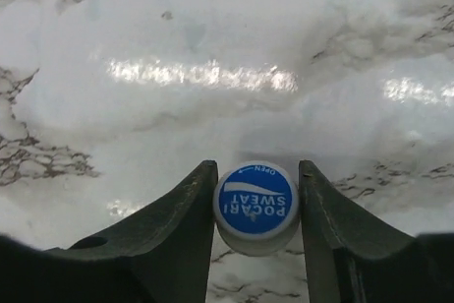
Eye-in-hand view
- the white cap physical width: 1.1 in
